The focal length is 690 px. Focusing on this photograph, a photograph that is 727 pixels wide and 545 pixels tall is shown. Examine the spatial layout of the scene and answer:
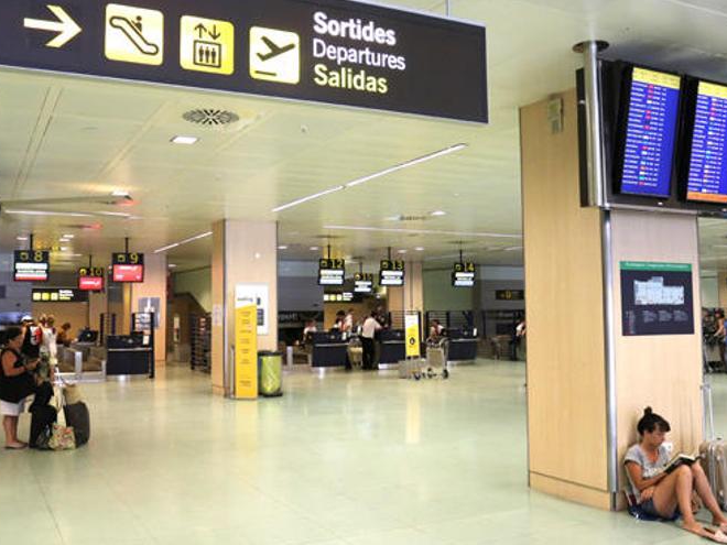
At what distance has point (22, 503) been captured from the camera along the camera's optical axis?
5662 millimetres

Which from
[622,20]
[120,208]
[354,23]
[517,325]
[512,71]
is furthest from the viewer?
[517,325]

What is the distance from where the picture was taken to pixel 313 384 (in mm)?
15818

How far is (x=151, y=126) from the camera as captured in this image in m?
7.07

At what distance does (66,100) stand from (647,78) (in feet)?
15.8

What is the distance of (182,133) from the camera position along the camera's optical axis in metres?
7.42

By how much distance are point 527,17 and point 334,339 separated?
15763mm

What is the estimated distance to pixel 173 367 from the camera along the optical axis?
21981 mm

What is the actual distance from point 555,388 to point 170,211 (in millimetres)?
9175

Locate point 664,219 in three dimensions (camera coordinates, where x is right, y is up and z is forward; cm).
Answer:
(252, 44, 581)

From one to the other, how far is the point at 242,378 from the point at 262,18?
36.1 ft

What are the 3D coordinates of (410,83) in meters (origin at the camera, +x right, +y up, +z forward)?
(0.20, 0.80, 2.91)

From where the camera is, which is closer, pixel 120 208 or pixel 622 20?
pixel 622 20

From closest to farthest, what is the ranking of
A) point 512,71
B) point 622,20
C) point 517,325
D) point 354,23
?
point 354,23
point 622,20
point 512,71
point 517,325

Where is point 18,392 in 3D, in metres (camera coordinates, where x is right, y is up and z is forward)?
(-4.08, -1.42, 8.00)

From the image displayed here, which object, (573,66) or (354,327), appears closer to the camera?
(573,66)

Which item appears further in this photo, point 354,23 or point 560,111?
point 560,111

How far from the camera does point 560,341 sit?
582 cm

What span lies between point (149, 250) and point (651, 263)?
56.5ft

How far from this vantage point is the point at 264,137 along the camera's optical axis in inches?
301

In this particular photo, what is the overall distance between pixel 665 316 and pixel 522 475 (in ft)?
6.64

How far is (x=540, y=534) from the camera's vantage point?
4801 mm

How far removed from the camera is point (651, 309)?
222 inches
